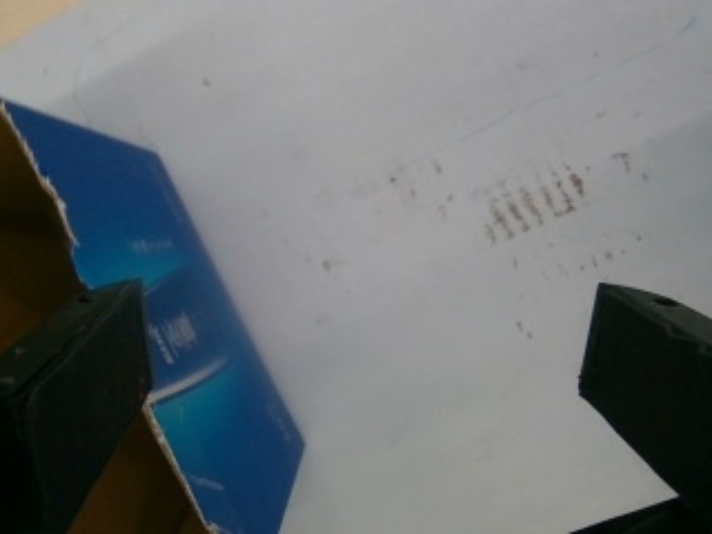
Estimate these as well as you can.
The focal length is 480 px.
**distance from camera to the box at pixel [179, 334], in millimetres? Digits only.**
246

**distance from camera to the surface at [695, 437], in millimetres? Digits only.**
74

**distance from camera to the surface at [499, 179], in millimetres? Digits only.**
342

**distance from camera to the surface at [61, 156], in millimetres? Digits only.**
210

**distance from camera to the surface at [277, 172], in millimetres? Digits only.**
344

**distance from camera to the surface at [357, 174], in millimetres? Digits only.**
343

